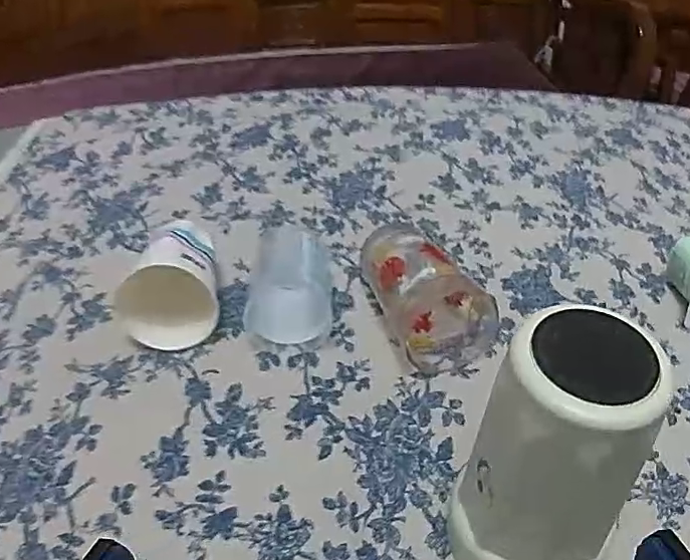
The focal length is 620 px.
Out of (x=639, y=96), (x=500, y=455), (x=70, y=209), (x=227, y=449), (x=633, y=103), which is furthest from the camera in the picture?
(x=639, y=96)

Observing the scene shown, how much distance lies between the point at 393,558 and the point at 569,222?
379 mm

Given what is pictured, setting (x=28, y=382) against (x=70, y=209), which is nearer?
(x=28, y=382)

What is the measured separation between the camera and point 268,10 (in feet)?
4.43

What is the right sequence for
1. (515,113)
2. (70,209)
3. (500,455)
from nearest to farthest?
1. (500,455)
2. (70,209)
3. (515,113)

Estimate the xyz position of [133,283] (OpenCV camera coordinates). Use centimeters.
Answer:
(-14.1, 0.0, 39.5)

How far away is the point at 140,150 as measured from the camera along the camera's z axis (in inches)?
27.02

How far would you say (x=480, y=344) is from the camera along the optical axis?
42.3cm

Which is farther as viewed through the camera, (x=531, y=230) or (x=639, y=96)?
(x=639, y=96)

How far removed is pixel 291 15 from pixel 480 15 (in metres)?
0.44

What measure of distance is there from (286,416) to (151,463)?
0.09 metres

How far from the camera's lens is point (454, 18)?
136.8cm

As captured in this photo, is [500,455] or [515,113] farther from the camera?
[515,113]

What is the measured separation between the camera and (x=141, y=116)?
0.77 meters

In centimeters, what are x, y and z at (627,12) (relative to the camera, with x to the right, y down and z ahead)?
(45.5, -46.3, 88.7)

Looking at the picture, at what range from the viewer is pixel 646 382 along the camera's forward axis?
21.3 centimetres

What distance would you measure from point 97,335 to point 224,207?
18.9 cm

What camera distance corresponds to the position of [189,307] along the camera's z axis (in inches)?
16.20

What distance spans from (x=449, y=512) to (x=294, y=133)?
51.4 cm

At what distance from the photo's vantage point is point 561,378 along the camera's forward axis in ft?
0.71

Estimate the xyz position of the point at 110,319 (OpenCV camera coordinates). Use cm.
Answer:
(-18.0, 2.6, 45.0)

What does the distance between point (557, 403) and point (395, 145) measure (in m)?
0.51

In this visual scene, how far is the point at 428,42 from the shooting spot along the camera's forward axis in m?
1.40
